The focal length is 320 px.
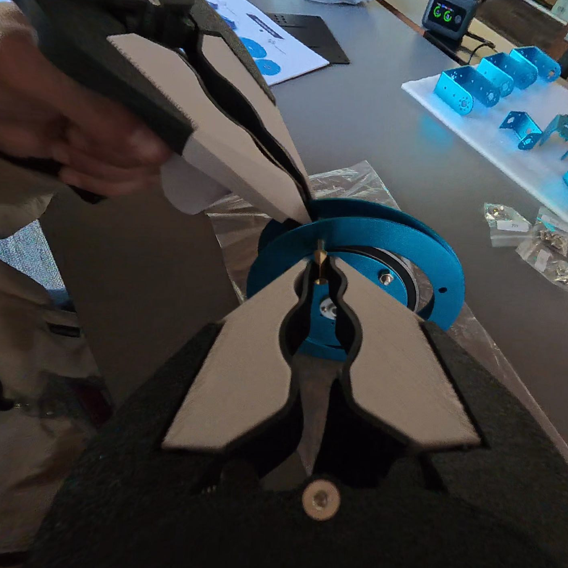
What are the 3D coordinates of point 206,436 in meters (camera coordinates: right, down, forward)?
(-0.015, 0.031, 0.067)

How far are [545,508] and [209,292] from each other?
0.225m

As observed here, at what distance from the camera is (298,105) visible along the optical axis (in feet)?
1.260

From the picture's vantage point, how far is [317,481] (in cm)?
5.3

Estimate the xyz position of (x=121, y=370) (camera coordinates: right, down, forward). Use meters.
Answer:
(-0.099, 0.055, 0.216)

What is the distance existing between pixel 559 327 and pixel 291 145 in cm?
26.9

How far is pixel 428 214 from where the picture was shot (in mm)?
308

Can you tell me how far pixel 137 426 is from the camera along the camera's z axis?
0.070 m

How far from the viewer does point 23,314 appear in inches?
9.52

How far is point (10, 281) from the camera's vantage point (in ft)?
0.812

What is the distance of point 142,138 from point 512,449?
0.171m

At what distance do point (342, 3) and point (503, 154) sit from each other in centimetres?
38.7

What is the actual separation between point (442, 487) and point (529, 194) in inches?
15.86

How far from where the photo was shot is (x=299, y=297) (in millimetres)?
109

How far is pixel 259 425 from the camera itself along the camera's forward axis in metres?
0.067

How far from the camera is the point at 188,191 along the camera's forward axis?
167 mm

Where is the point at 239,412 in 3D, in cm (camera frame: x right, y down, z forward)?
(-0.9, 2.8, 7.0)
